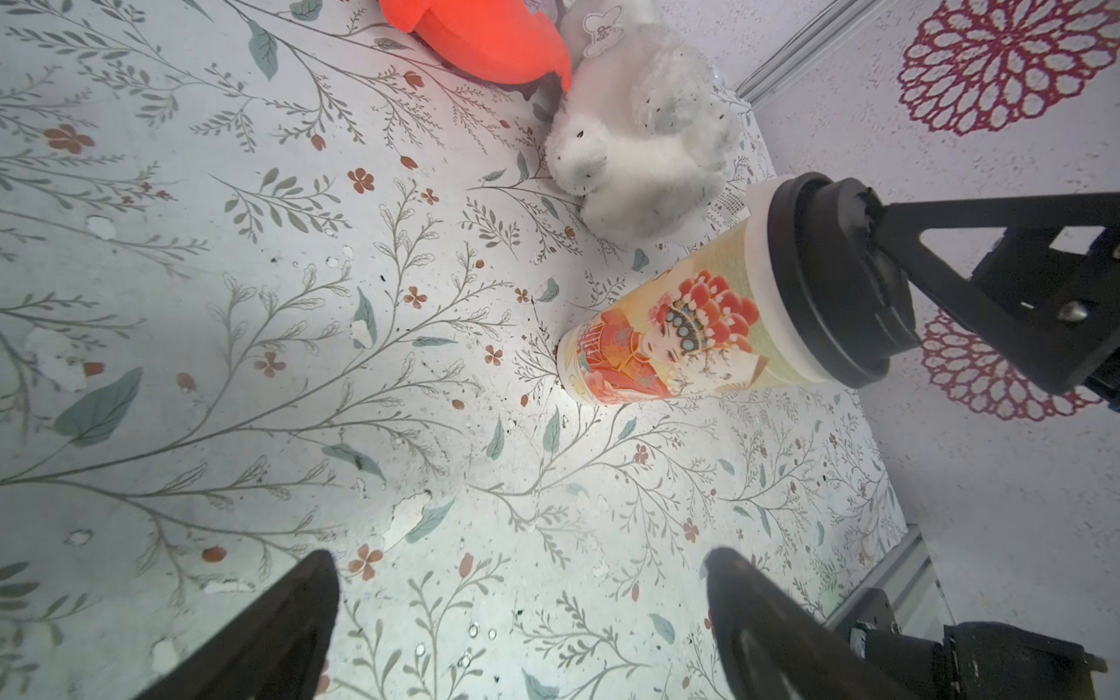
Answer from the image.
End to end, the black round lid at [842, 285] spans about 0.086 meters.
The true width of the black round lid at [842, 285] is 0.046 meters.
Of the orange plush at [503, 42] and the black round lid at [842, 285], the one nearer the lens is the black round lid.
